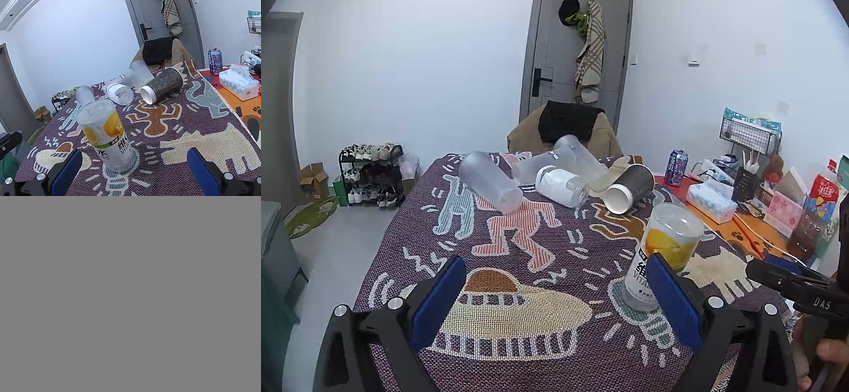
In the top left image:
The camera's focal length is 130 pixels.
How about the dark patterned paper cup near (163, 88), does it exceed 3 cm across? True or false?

True

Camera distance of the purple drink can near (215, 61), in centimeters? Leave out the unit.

47.3

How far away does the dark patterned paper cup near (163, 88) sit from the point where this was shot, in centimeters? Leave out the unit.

40.8

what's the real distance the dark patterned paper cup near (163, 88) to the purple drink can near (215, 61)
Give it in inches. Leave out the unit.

12.1

